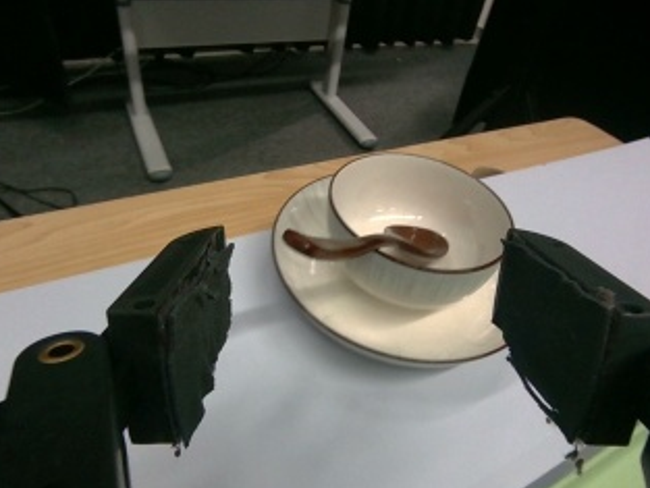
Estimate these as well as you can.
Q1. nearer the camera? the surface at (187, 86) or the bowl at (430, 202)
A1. the bowl at (430, 202)

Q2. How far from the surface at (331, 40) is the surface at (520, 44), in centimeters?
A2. 68.1cm

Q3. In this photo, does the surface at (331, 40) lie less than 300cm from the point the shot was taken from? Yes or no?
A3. yes

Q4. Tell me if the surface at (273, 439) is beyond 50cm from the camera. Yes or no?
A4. no

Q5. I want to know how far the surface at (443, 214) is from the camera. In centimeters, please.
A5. 31.4cm

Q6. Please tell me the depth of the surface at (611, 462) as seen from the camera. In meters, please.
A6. 0.244m

